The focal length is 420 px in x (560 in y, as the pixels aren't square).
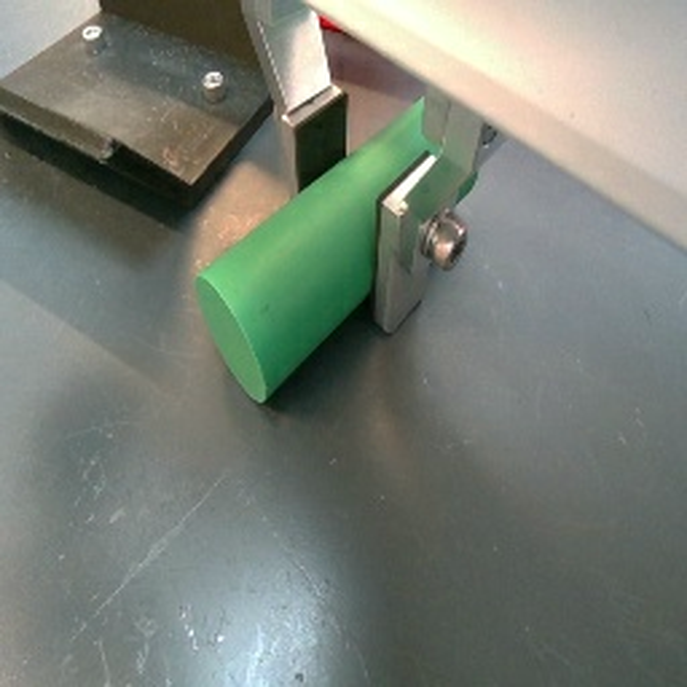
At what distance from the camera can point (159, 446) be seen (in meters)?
0.120

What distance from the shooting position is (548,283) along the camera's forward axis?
149mm

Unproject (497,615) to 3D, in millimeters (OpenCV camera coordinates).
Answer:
(39, 49, 100)

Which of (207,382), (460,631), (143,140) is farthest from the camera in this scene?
(143,140)

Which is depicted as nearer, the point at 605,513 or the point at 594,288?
the point at 605,513

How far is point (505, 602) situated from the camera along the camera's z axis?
102 millimetres

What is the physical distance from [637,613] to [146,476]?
128 millimetres

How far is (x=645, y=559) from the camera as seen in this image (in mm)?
106

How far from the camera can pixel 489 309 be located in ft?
0.469

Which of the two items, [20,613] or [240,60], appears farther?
[240,60]

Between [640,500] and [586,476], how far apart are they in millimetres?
14

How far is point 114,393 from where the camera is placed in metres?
0.128

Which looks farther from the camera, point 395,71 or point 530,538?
point 395,71

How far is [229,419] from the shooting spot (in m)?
0.124

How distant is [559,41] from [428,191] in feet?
0.187

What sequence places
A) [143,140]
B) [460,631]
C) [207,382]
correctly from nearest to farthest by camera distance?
[460,631], [207,382], [143,140]

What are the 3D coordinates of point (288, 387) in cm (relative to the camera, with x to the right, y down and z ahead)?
(-1.5, 1.0, 12.9)

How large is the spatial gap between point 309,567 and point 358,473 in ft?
0.075

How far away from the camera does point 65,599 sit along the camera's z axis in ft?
0.333

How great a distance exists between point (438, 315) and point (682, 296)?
88mm

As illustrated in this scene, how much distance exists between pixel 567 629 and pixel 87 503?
0.410 ft

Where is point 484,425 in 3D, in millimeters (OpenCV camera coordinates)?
(44, 18, 123)

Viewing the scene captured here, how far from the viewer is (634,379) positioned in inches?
5.14
